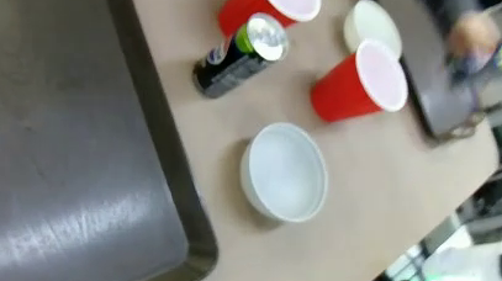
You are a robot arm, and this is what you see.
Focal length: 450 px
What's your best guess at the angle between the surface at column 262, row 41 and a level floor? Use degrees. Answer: 5 deg
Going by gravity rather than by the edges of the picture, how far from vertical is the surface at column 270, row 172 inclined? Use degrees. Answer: 81 deg
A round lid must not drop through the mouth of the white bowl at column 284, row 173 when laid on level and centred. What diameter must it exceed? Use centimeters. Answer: 10 centimetres
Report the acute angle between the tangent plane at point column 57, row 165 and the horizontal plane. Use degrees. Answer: 1 deg
